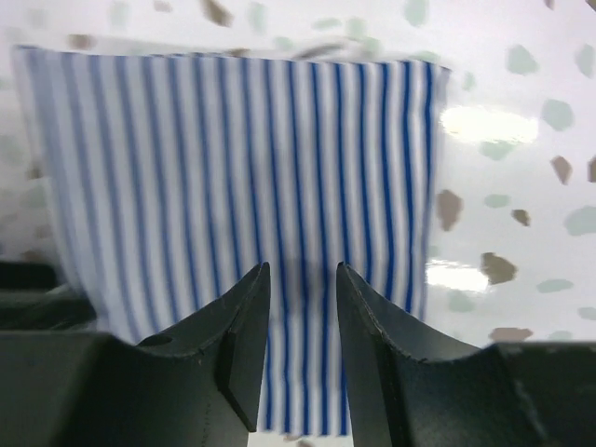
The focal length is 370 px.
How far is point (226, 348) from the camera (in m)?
0.07
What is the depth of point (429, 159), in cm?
17.6
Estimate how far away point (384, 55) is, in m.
0.17
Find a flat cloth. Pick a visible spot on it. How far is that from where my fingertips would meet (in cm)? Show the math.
Where the fingertips would meet: at (302, 273), depth ≈ 14.9 cm
Flat cloth: at (206, 158), depth ≈ 17.8 cm
Forward = object depth - fingertip depth = 17.8 - 14.9 = 2.9 cm
Right of the fingertips ≈ -4.7 cm
Down from the fingertips ≈ -5.2 cm
Distance = √(forward² + right² + down²) = √(2.9² + (-4.7)² + (-5.2)²) = 7.6 cm
